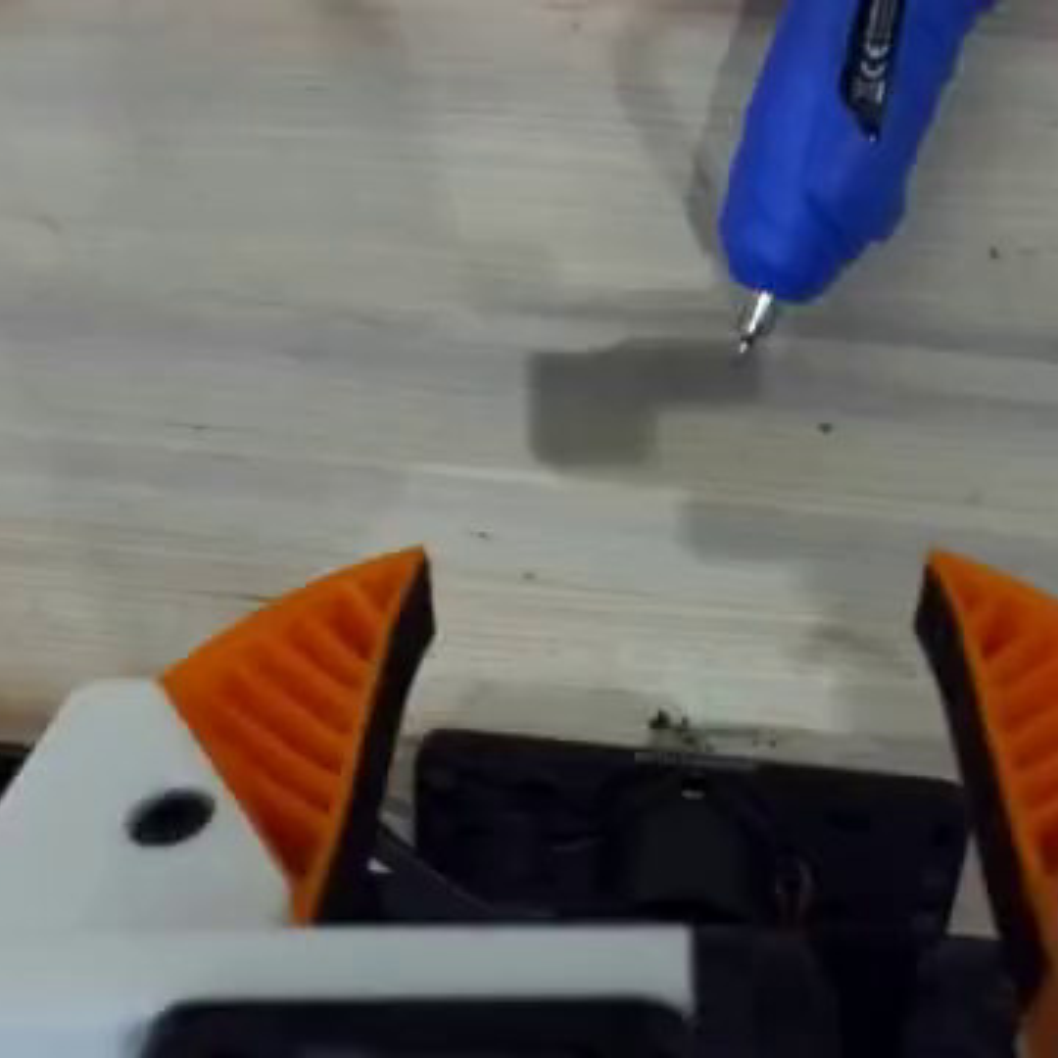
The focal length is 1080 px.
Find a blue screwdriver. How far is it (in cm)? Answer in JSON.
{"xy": [859, 60], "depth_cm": 26.2}
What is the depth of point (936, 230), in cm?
32.0
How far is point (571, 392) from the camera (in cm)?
34.5
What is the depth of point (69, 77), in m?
0.32
